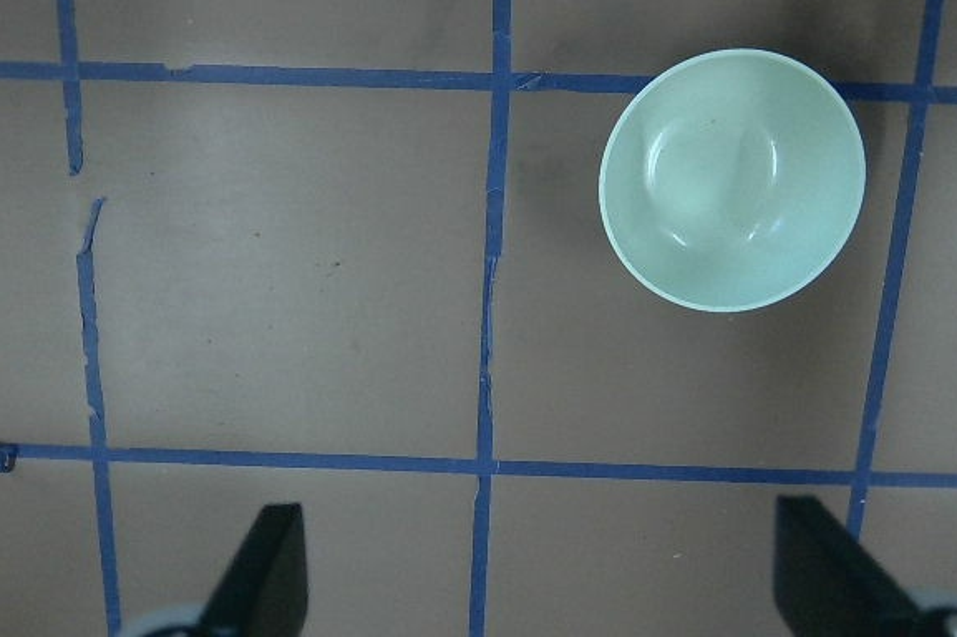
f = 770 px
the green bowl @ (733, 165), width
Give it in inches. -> Best guess: 5.2 inches.
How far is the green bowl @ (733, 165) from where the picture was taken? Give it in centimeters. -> The green bowl @ (733, 165) sits about 43.8 centimeters away.
